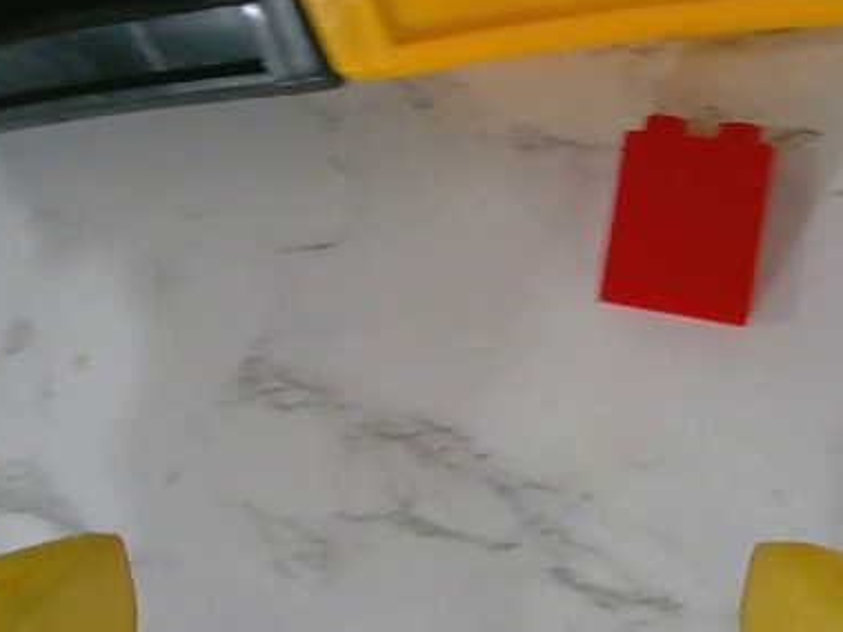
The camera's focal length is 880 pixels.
To keep the red lego near (692, 196) in view, which half of the photo should you cover, the left or right? Answer: Left.
Turning the image 90 degrees clockwise, in which half would the red lego near (692, 196) land, top or bottom? Answer: Bottom.
